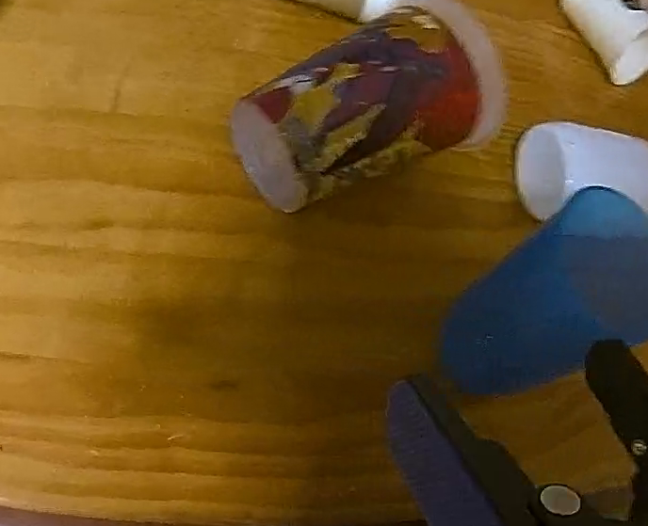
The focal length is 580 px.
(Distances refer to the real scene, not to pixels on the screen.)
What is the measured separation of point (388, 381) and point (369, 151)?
102mm

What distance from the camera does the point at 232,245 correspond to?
261 mm

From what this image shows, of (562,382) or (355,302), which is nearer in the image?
(355,302)

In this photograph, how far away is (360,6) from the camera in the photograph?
324 millimetres

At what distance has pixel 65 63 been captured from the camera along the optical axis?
271 millimetres

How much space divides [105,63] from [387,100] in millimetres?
152

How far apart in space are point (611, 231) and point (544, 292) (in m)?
0.037

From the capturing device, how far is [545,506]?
3.18 inches

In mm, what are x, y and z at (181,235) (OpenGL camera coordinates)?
(-64, 12, -253)

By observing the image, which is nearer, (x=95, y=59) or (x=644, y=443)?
(x=644, y=443)

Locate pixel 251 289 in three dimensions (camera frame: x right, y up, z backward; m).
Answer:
(-0.032, -0.012, -0.255)

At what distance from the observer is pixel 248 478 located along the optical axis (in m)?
0.221

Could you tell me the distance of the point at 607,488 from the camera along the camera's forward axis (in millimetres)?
281

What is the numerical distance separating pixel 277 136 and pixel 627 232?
0.147 metres

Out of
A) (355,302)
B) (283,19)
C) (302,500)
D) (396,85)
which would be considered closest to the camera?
(302,500)

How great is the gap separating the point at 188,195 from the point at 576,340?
0.180 m

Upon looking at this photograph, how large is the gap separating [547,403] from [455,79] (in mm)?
169

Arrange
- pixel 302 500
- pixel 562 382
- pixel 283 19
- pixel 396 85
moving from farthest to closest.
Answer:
1. pixel 283 19
2. pixel 562 382
3. pixel 396 85
4. pixel 302 500

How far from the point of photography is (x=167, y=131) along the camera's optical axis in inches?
10.80

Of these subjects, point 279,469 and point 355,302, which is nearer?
point 279,469

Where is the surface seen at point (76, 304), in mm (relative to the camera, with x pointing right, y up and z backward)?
(-101, -18, -224)

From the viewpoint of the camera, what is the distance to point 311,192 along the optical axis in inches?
9.73

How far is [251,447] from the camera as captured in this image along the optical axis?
0.742 feet
